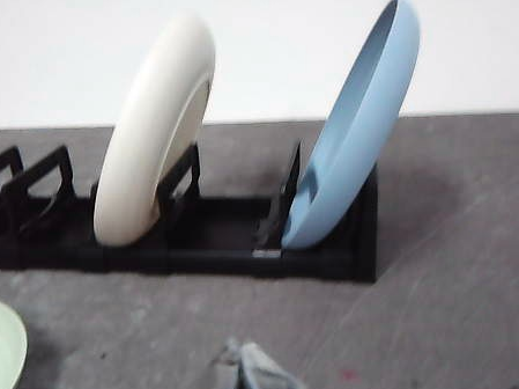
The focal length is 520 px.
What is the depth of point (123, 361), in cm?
33.7
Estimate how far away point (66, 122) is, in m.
0.818
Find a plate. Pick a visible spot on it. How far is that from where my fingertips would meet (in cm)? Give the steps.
Where the fingertips would meet: at (241, 357), depth ≈ 13.4 cm
Plate: at (356, 130), depth ≈ 30.0 cm
Forward = object depth - fingertip depth = 30.0 - 13.4 = 16.6 cm
Right of the fingertips ≈ 6.6 cm
Down from the fingertips ≈ -9.8 cm
Straight-line distance = sqrt(forward^2 + right^2 + down^2) = sqrt(16.6^2 + 6.6^2 + (-9.8)^2) = 20.4 cm
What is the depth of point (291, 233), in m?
0.372
